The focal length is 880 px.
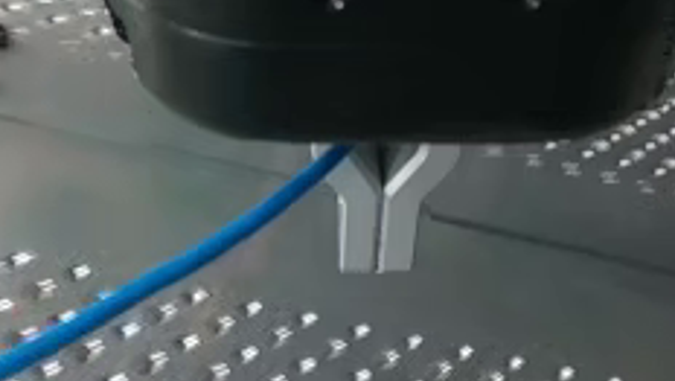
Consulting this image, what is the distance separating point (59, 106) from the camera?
350mm

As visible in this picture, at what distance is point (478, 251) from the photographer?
364 mm

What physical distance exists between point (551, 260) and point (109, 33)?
217mm

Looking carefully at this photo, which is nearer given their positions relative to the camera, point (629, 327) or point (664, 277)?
point (629, 327)

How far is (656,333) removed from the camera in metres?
0.361

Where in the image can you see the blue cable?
[48,335]

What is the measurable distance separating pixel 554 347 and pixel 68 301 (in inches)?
7.06

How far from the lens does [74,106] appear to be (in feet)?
1.157

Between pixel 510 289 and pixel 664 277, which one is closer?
pixel 510 289

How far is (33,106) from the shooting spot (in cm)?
34.6

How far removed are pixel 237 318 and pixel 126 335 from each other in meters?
0.039

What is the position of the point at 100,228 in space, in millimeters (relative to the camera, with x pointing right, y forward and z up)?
(-84, 310, -13)

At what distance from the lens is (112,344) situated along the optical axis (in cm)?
27.8

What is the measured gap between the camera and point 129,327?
28.3 cm

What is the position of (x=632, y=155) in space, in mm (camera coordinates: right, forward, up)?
(150, 454, 18)

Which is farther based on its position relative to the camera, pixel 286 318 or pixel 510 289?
pixel 510 289

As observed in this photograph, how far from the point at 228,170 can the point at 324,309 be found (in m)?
0.074

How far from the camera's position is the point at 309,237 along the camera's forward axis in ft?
1.114
